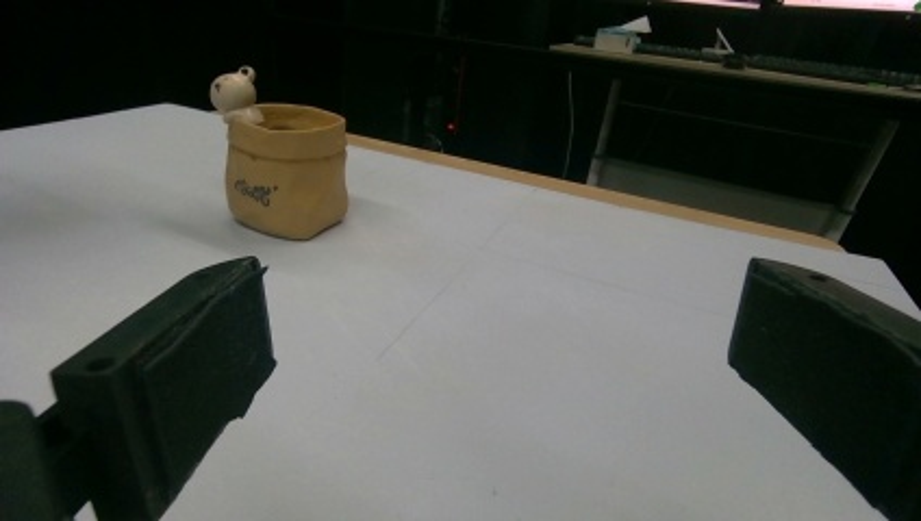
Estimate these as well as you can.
In this image, is the small tan sack-shaped pot near <285, 153> narrower than 5 centimetres? -> no
At what distance from the camera does the small tan sack-shaped pot near <285, 153> appear, in cm? Tell me briefly. -> Depth: 29.4 centimetres.
